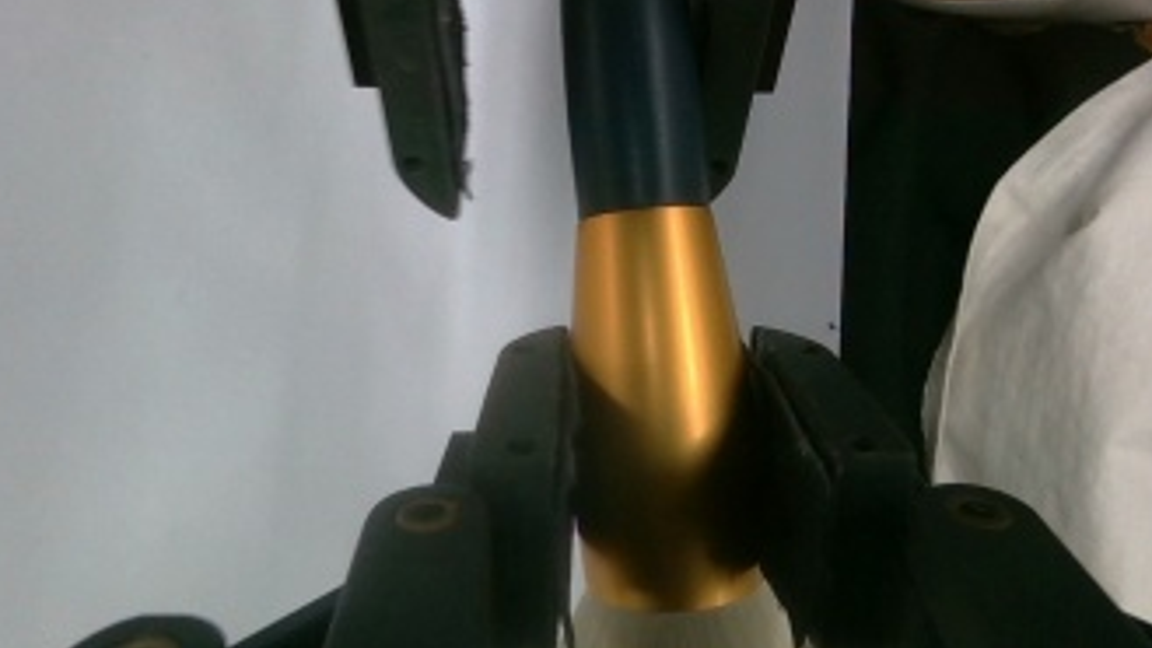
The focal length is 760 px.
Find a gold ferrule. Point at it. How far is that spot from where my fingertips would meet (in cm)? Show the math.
Where the fingertips would meet: pixel (654, 393), depth ≈ 11.4 cm
Gold ferrule: pixel (656, 341), depth ≈ 7.8 cm
Forward = object depth - fingertip depth = 7.8 - 11.4 = -3.6 cm
Right of the fingertips ≈ -0.3 cm
Down from the fingertips ≈ -0.8 cm
Straight-line distance = sqrt(forward^2 + right^2 + down^2) = sqrt((-3.6)^2 + (-0.3)^2 + (-0.8)^2) = 3.7 cm
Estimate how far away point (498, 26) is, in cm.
19.8
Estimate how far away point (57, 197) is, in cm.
17.5
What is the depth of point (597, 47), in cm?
8.3
